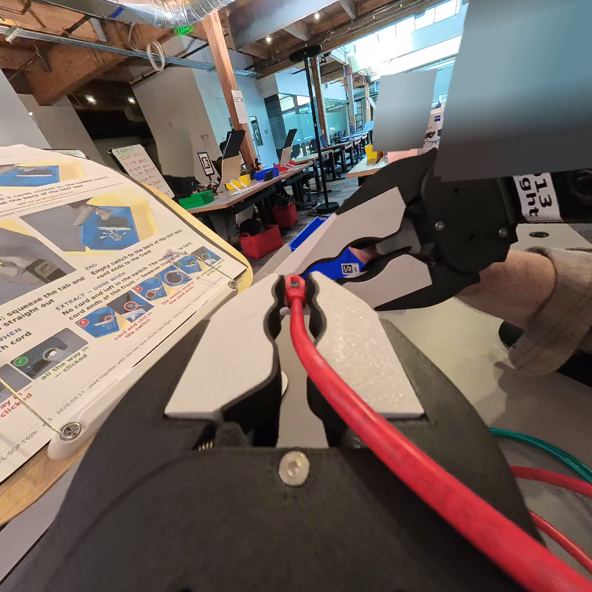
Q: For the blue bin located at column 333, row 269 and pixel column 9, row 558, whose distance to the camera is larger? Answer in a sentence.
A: Comparing how far the blue bin located at column 333, row 269 and pixel column 9, row 558 are from the camera, the farther is the blue bin located at column 333, row 269.
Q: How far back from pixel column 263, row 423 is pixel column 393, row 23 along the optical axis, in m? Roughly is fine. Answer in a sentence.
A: Behind pixel column 263, row 423, at a greater camera distance, sits pixel column 393, row 23, by 4.61 m.
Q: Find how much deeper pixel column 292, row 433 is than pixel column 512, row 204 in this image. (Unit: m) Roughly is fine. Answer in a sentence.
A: How much farther pixel column 292, row 433 is than pixel column 512, row 204 from the camera: 0.17 m.
